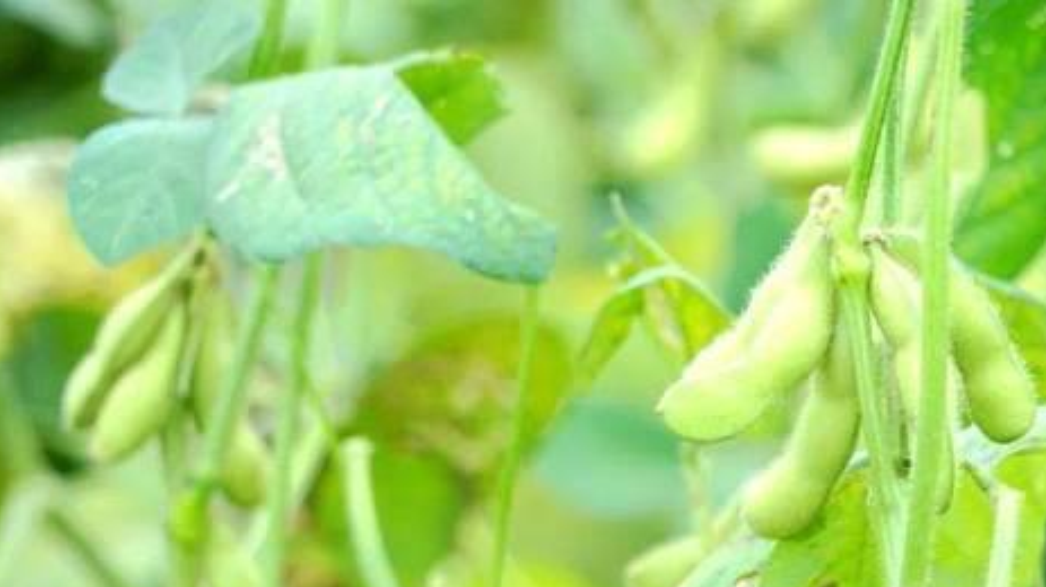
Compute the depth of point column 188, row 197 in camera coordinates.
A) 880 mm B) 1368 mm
A)
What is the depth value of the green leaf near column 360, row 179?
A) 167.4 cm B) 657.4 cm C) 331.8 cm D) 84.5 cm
D)
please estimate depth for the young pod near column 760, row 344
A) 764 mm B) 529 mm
A)
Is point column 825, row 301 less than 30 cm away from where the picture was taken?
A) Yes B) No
B)
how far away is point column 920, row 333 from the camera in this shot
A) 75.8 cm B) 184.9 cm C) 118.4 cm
A)
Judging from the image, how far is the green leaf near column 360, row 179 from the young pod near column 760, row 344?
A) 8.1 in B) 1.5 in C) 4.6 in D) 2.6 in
C)
